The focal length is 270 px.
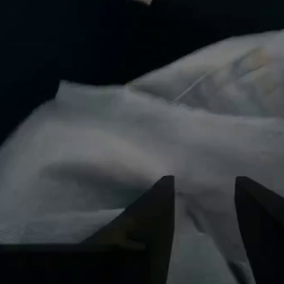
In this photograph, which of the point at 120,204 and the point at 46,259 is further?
the point at 120,204

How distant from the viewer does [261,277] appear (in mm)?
76

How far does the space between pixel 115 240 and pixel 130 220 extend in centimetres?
1.0

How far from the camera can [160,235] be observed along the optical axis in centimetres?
7.1

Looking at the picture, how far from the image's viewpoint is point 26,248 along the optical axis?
38 millimetres

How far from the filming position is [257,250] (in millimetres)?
79

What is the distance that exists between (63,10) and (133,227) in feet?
0.67

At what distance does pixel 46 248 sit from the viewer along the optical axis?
0.04 meters

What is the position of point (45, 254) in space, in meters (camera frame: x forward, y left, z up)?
(0.037, 0.012, -0.015)

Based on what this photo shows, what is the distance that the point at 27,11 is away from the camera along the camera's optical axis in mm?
199

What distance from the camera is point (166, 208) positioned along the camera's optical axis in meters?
0.08

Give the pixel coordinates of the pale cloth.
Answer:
(246, 148)

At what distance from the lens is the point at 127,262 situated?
44 millimetres

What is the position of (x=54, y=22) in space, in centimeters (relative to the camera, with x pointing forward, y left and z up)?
(21.6, 6.5, 9.1)

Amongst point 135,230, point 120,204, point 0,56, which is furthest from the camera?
point 0,56

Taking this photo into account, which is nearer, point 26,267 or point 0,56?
point 26,267
